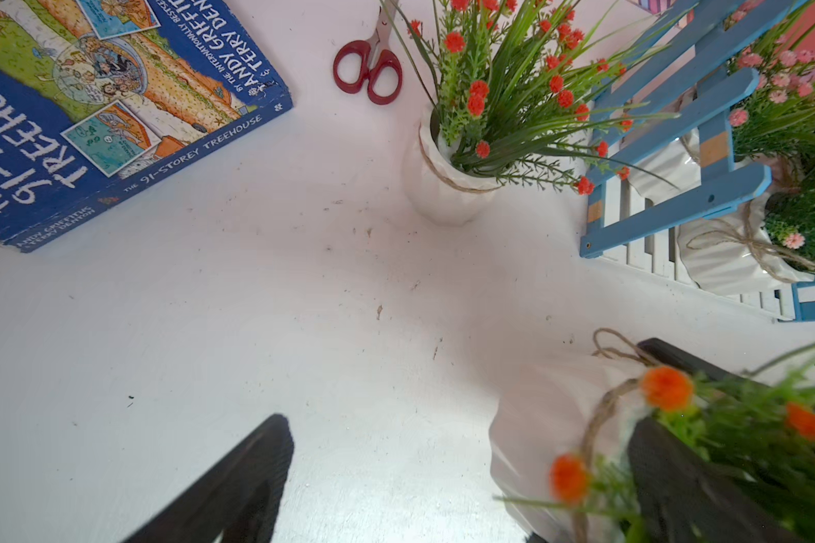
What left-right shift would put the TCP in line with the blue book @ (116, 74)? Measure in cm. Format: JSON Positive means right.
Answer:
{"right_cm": -23.6}
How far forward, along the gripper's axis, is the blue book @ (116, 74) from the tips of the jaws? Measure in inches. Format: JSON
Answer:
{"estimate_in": 7.9}
